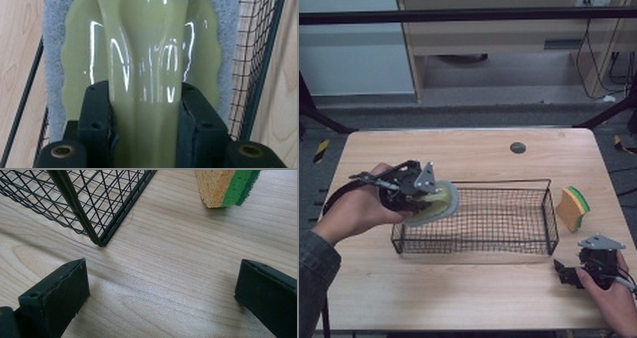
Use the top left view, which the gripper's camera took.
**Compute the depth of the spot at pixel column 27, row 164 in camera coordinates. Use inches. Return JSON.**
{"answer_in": 12.1}

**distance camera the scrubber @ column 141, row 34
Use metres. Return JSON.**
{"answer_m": 0.088}

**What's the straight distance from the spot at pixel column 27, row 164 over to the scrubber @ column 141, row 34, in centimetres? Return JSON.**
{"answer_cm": 27.8}

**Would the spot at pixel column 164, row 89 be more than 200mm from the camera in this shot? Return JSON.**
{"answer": false}

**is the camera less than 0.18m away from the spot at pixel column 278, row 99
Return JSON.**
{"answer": false}

